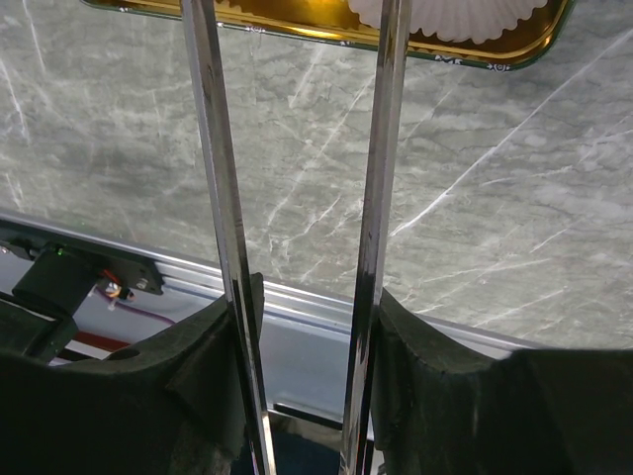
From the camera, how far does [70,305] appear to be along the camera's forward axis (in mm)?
408

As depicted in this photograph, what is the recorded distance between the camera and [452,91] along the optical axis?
189 mm

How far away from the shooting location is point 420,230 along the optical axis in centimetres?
27.2

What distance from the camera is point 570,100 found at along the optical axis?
0.583 ft

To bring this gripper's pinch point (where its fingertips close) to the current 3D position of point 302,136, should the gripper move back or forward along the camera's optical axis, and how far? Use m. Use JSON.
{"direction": "forward", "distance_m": 0.084}

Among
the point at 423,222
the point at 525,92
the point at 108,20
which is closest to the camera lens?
the point at 525,92

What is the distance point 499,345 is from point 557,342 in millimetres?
49

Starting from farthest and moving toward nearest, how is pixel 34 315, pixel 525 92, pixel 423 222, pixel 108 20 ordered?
pixel 34 315
pixel 423 222
pixel 108 20
pixel 525 92

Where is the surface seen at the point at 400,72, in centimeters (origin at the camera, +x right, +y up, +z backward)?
(1.7, 3.6, -8.6)

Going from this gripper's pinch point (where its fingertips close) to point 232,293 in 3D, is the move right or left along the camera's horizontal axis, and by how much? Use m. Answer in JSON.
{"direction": "left", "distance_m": 0.019}

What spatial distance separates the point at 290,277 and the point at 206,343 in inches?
11.29

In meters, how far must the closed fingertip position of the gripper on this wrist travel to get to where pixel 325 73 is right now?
0.11

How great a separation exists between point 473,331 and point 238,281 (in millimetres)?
314

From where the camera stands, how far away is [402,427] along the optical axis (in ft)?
0.23

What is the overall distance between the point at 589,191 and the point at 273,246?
22.9cm

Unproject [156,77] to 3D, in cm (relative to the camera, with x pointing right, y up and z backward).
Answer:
(-9.8, 9.3, -22.7)

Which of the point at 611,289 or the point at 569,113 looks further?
the point at 611,289

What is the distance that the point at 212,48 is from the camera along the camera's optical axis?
0.08 m

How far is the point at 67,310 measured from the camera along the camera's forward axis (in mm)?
406

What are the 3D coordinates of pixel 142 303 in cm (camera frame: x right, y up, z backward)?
(-24.1, -9.0, -51.5)

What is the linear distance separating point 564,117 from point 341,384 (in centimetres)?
48.3

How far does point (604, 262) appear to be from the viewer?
9.92 inches

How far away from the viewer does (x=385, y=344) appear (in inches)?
3.41

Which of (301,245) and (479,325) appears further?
(479,325)

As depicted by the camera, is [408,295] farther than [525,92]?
Yes

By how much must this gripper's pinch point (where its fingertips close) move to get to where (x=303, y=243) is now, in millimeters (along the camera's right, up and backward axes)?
(-12, 12, -171)

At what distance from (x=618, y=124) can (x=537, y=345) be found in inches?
9.37
